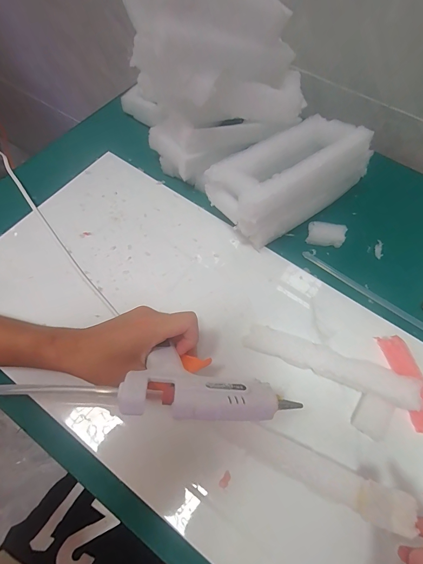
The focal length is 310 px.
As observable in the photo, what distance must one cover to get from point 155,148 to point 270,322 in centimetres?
29.2

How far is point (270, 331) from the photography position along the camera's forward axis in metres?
0.34

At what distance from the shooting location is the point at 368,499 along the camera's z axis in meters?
0.26

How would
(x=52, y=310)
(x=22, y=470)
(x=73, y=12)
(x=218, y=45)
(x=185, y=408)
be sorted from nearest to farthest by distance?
(x=185, y=408), (x=218, y=45), (x=52, y=310), (x=73, y=12), (x=22, y=470)

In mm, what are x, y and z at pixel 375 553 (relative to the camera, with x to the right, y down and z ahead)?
(143, 236, 266)

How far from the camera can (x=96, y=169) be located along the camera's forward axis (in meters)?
0.45

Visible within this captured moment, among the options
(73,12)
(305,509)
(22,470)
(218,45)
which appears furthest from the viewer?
(22,470)

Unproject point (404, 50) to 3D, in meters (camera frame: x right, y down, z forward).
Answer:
(0.284, -0.341, 0.450)

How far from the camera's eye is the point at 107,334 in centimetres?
28.2

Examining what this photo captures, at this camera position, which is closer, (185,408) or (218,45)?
(185,408)

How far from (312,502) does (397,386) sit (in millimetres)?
136

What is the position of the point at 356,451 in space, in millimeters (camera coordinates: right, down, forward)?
(143, 167, 302)

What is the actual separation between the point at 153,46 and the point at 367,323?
0.37 metres

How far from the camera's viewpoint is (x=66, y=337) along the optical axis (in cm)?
28.6

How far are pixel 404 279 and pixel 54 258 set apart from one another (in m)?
0.44

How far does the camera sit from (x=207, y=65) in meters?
0.32

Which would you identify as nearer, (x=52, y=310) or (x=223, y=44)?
(x=223, y=44)

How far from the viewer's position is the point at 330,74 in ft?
1.67

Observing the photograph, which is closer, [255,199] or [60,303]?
[255,199]

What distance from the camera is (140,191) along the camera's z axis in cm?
43.2

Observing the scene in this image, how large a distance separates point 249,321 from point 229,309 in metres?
0.03

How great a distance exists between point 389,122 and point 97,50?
2.915ft

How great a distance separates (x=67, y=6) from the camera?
78.3cm
